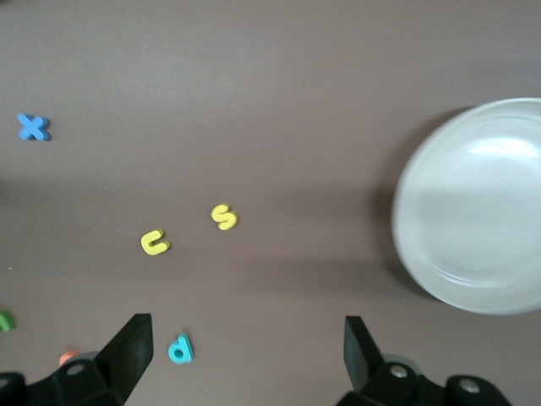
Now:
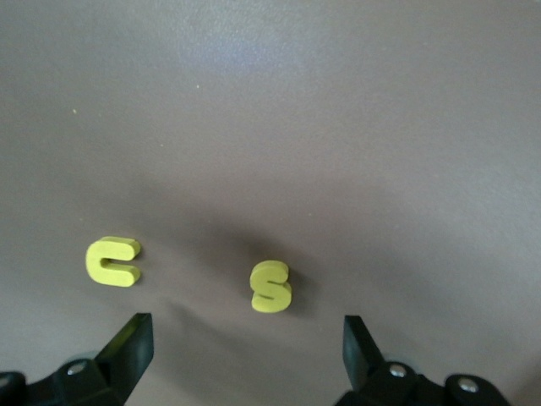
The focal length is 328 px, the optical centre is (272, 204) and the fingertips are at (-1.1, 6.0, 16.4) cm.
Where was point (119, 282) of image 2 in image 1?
[160, 250]
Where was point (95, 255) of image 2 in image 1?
[145, 242]
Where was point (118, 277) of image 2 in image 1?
[159, 247]
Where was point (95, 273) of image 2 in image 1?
[148, 250]
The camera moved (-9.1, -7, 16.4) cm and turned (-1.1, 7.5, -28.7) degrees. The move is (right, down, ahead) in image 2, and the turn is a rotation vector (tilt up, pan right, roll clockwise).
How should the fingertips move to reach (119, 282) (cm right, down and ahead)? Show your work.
Same point in image 1: (160, 250)
Lens distortion: small
With the camera's turn undone = (160, 250) rotated by (1.1, -7.5, 28.7) degrees = (104, 173)
Shift in y = 173 - 282 = -109 px
Pixels from centre = 173 - 204 = -31 px
Depth = (focal length · move down - pixels from centre · move ahead) / shift = (328 · (-7) - (-31) · 16.4) / (-109) = (-2296 - (-508.4)) / (-109) = -1787.6 / (-109) = 16.4 cm
Right of the camera = (x - centre x) · depth / focal length = (119 - 272) · 16.4 / 328 = -7.6 cm
Down from the camera = (y - centre y) · depth / focal length = (282 - 204) · 16.4 / 328 = 3.9 cm
Offset = (right, down, depth) - fingertips = (-7.6, 3.9, 16.4) - (-1.1, 6.0, 16.4) = (-6.5, -2.1, 0.0) cm
Between the fingers? no
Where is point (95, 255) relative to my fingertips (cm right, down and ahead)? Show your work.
Same point in image 1: (145, 242)
Lens distortion: small
With the camera's turn undone = (145, 242) rotated by (1.1, -7.5, 28.7) degrees = (93, 157)
Shift in y = 157 - 255 = -98 px
Pixels from centre = 157 - 204 = -47 px
Depth = (focal length · move down - pixels from centre · move ahead) / shift = (328 · (-7) - (-47) · 16.4) / (-98) = (-2296 - (-770.8)) / (-98) = -1525.2 / (-98) = 15.6 cm
Right of the camera = (x - centre x) · depth / focal length = (95 - 272) · 15.6 / 328 = -8.4 cm
Down from the camera = (y - centre y) · depth / focal length = (255 - 204) · 15.6 / 328 = 2.4 cm
Offset = (right, down, depth) - fingertips = (-8.4, 2.4, 15.6) - (-1.1, 6.0, 16.4) = (-7.3, -3.6, -0.8) cm
Between the fingers? no
